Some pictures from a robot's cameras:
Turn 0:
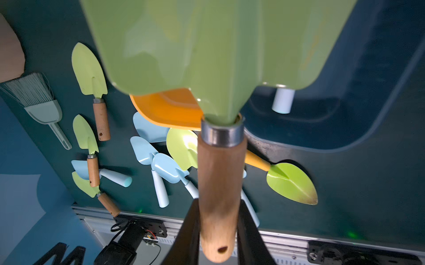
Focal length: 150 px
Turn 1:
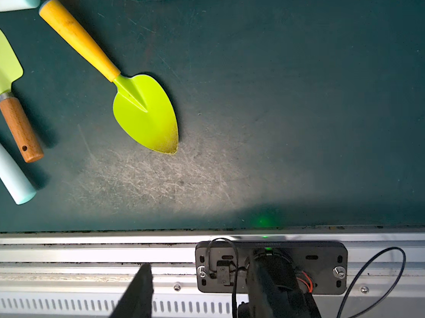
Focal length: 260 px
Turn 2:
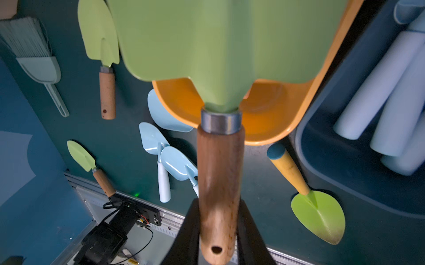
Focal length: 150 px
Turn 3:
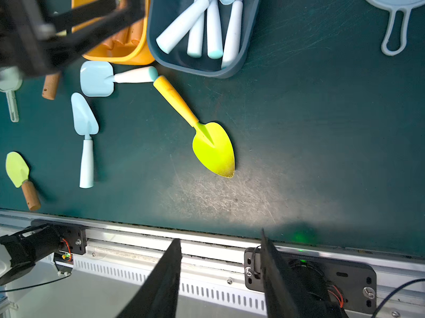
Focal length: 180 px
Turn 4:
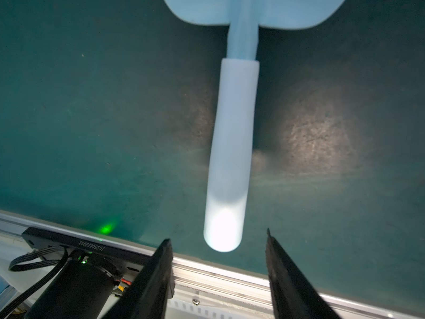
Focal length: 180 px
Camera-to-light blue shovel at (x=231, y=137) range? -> ~8.4 centimeters
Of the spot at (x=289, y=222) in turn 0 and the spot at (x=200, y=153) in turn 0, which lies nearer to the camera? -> the spot at (x=200, y=153) in turn 0
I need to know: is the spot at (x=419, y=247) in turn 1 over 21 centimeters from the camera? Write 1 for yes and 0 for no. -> 1
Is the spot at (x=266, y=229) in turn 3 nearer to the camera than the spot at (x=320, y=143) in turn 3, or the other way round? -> the spot at (x=320, y=143) in turn 3
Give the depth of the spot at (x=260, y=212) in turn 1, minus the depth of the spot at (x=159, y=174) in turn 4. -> 21.8 centimeters
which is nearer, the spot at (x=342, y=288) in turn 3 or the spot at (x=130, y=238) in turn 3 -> the spot at (x=342, y=288) in turn 3
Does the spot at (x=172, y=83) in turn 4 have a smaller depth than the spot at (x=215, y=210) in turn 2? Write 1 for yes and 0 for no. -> 0
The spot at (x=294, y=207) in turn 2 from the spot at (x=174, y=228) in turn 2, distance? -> ~36.1 centimeters
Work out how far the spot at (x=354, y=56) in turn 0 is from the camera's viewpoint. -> ~19.6 centimeters
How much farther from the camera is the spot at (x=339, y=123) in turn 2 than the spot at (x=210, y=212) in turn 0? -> 10.2 centimeters
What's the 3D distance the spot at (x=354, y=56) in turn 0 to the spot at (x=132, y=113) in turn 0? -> ~38.8 centimeters
